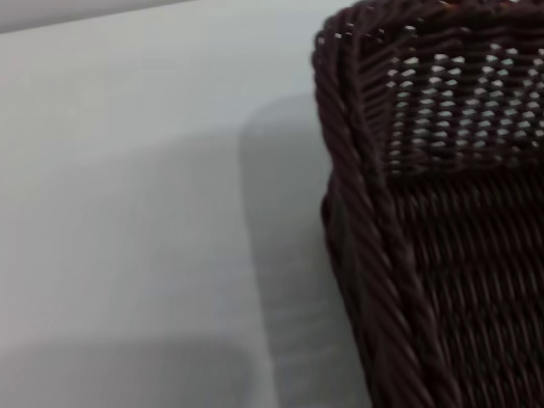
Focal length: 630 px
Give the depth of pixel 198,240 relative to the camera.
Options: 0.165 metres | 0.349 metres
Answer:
0.349 metres
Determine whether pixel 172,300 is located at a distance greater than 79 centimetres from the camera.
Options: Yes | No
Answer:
No
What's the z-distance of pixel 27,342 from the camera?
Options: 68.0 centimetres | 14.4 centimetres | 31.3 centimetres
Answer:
31.3 centimetres
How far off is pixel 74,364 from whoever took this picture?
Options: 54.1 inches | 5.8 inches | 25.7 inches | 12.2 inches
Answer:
12.2 inches
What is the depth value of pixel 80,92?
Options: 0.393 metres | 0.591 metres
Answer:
0.393 metres
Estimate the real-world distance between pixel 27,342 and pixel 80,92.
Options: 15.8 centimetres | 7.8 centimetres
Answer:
15.8 centimetres
